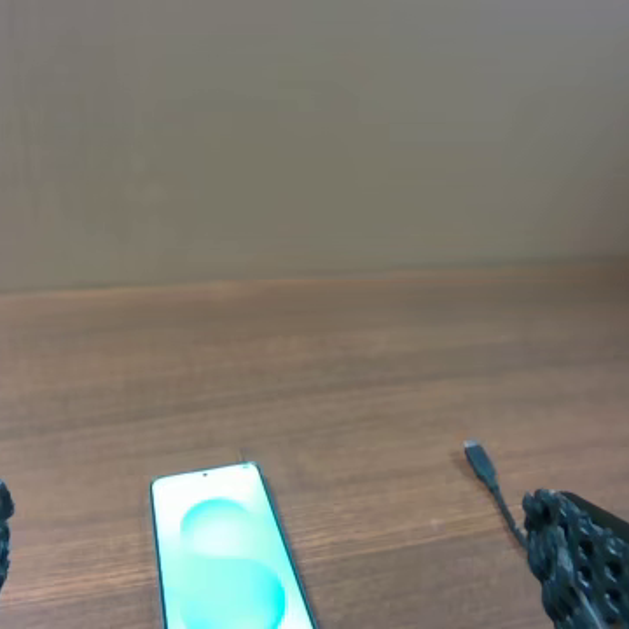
Compared with the fingertips, the phone at (x=226, y=561) sits off to the side by 1.1 inches to the left.
Measured along the approach axis, the fingertips are short of the phone at (x=226, y=561) by 5.5 inches.
In the wrist camera image, the vertical offset of the phone at (x=226, y=561) from the gripper's pointing line is 6.9 inches down.
